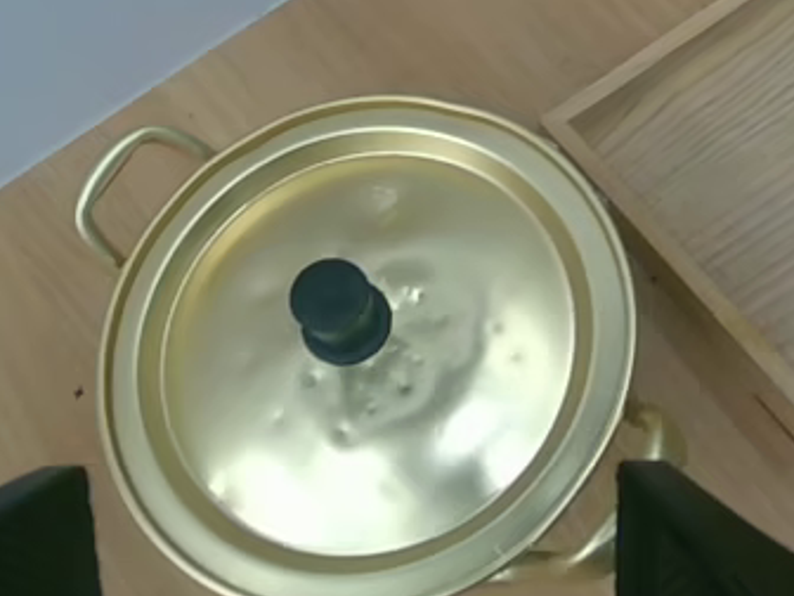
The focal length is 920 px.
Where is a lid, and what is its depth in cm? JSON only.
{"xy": [435, 422], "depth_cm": 26.7}
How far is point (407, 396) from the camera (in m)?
0.270
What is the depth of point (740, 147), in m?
0.358
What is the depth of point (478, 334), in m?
0.276
